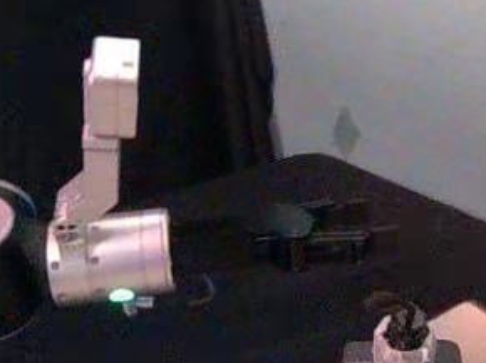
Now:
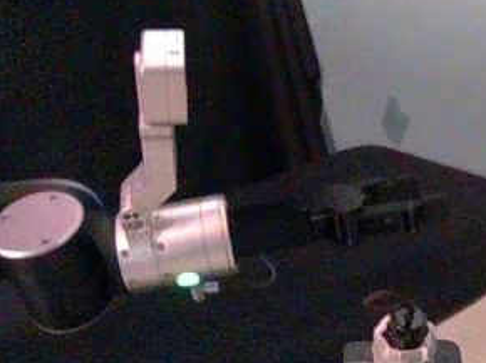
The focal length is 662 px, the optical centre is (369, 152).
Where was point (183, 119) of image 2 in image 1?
[131, 133]
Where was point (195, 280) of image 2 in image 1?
[128, 295]
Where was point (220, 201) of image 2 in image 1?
[163, 216]
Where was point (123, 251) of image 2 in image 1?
[53, 263]
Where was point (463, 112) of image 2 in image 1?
[416, 133]
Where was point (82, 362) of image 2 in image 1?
out of view
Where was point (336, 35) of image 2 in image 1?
[293, 41]
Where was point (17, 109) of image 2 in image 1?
out of view
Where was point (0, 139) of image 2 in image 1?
out of view
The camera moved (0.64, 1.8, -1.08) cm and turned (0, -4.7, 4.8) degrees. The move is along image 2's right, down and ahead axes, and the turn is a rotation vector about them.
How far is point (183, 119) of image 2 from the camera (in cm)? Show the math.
In image 1: (131, 133)
Lens distortion: small
Corrected for the turn = (131, 133) rotated by (0, 4.7, -4.8) degrees = (190, 151)
Disparity in y = 151 − 119 = 32 px
Pixels from centre = 151 − 152 = -1 px
Depth = (focal length × move down − pixels from centre × move ahead) ÷ disparity = (662 × 1.8 − (-1) × (-1.08)) ÷ 32 = (1191.6 − 1.08) ÷ 32 = 1190.52 ÷ 32 = 37.2 cm
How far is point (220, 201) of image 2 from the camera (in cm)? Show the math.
In image 1: (163, 216)
Lens distortion: small
Corrected for the turn = (163, 216) rotated by (0, 4.7, -4.8) degrees = (227, 229)
Disparity in y = 229 − 201 = 28 px
Pixels from centre = 229 − 152 = 77 px
Depth = (focal length × move down − pixels from centre × move ahead) ÷ disparity = (662 × 1.8 − 77 × (-1.08)) ÷ 28 = (1191.6 − (-83.16)) ÷ 28 = 1274.76 ÷ 28 = 45.5 cm
